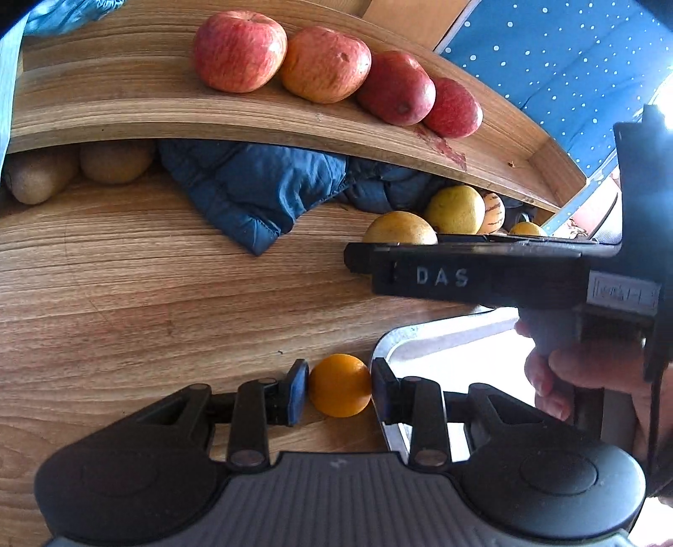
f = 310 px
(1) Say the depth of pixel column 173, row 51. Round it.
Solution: about 16 centimetres
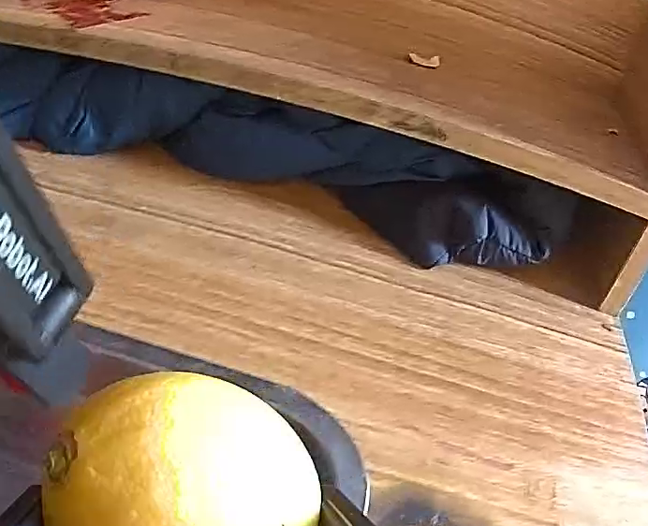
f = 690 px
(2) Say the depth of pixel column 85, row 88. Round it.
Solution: about 31 centimetres
